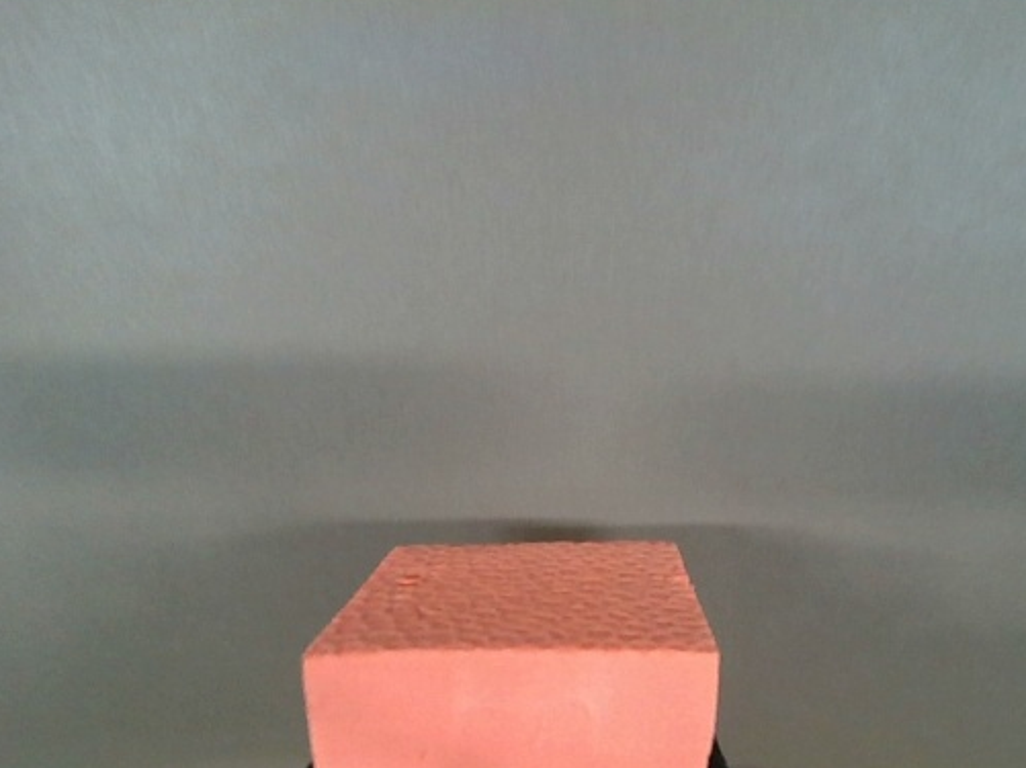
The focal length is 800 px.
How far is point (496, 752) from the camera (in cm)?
10.9
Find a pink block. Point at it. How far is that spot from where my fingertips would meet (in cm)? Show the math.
Where the fingertips would meet: at (528, 719), depth: about 16.4 cm
Pink block: at (515, 695), depth: about 10.8 cm
Forward = object depth - fingertip depth = 10.8 - 16.4 = -5.6 cm
Right of the fingertips: about 0.2 cm
Down from the fingertips: about -2.4 cm
Straight-line distance = sqrt(forward^2 + right^2 + down^2) = sqrt((-5.6)^2 + 0.2^2 + (-2.4)^2) = 6.1 cm
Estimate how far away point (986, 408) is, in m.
0.203
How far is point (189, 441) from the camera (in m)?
0.208
